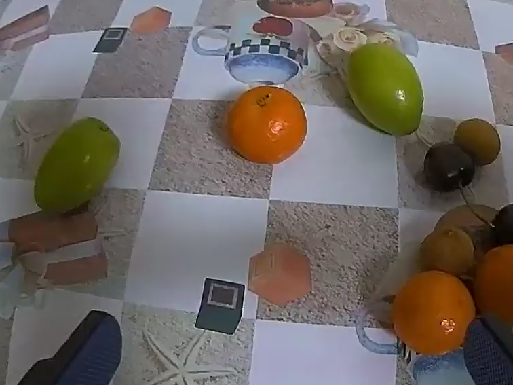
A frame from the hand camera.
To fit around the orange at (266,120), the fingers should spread four centimetres.
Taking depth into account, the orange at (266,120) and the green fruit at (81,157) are nine centimetres apart.
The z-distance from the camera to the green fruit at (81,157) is nineteen centimetres.
